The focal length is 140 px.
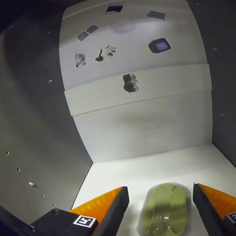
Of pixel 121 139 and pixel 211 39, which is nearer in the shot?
pixel 211 39

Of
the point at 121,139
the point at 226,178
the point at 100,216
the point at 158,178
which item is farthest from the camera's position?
the point at 121,139

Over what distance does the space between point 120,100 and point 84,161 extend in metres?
0.200

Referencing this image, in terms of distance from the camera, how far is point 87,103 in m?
0.314

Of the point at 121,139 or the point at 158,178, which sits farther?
the point at 121,139

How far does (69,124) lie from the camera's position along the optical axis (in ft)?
1.064

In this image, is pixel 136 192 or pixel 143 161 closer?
pixel 136 192

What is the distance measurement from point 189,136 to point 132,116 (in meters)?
0.149

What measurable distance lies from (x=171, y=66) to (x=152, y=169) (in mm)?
258

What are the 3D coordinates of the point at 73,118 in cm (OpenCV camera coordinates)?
(-11.3, -0.2, 33.3)

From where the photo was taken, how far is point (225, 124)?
0.683ft

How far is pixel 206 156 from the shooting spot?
24.7 cm

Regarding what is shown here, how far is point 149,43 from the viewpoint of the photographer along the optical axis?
247 millimetres

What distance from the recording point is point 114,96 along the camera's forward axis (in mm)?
296

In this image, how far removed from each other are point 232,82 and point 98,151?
0.352m

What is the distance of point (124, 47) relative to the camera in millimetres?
259

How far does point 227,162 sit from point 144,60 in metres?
0.307

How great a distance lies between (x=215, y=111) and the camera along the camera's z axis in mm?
244

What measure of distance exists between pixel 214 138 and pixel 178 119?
111 millimetres

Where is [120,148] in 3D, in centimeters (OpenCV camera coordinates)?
(0.4, 8.8, 33.7)

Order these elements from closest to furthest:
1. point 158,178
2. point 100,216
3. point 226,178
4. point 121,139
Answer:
point 100,216 → point 226,178 → point 158,178 → point 121,139

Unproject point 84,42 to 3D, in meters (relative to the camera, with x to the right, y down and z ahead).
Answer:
(-0.097, -0.203, 0.271)

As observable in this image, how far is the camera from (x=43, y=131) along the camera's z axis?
23.8 centimetres
